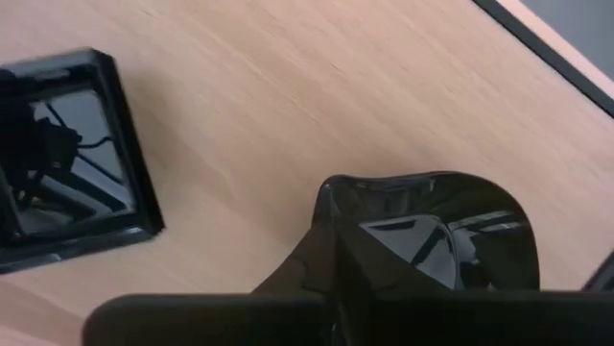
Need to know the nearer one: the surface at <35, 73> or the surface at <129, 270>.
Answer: The surface at <35, 73>
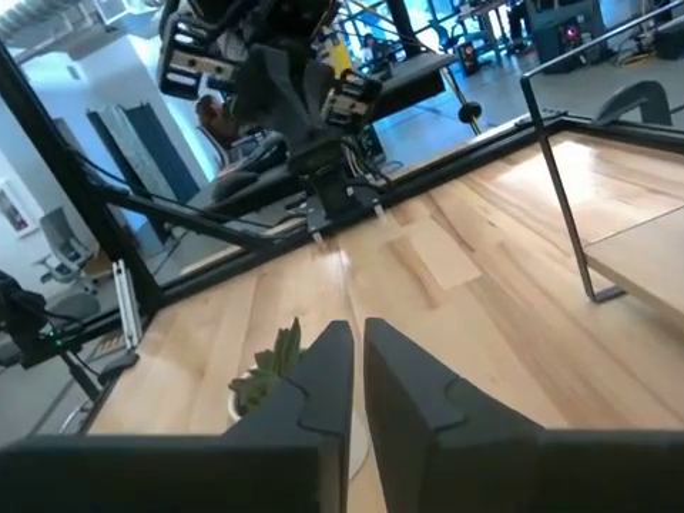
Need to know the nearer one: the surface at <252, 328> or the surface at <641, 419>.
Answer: The surface at <641, 419>
